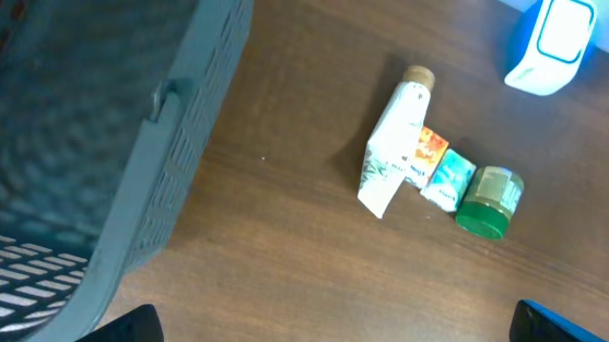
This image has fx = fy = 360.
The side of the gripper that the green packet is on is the right.
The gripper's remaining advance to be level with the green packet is 0.371 metres.
